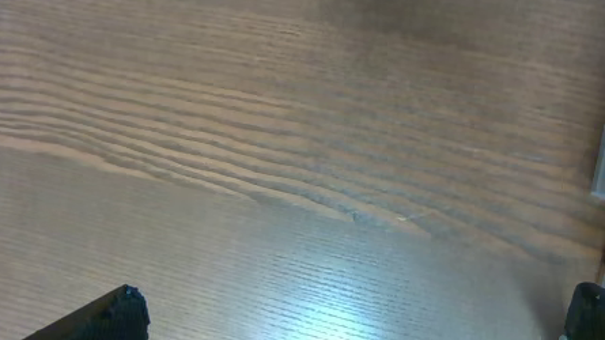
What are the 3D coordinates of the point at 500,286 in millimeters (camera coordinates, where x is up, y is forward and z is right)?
(-85, 312, 145)

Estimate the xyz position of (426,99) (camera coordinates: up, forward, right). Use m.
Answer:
(0.053, 0.322, 0.093)

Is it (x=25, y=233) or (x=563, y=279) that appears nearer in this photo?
(x=563, y=279)

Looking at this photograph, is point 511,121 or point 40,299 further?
point 40,299

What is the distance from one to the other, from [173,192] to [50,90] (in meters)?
0.137

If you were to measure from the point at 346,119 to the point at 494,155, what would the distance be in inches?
4.46

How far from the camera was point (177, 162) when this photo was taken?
1.185 ft

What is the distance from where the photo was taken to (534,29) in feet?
1.005

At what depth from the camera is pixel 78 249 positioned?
37.8 cm

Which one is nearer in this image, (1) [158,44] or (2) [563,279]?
(2) [563,279]

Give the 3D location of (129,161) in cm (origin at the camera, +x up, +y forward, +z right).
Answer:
(0.8, 36.9, -13.8)

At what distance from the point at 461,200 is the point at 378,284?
88mm

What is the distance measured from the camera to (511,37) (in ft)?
1.016

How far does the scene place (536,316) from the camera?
1.007ft

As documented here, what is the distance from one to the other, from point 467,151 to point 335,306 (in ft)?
0.500

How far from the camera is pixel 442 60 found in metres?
0.320

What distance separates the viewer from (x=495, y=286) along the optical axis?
313 millimetres

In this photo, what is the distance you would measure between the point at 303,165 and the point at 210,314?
138 mm

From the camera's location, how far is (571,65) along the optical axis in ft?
0.988

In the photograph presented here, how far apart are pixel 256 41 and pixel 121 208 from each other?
0.564 feet

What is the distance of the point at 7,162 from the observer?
39.1cm
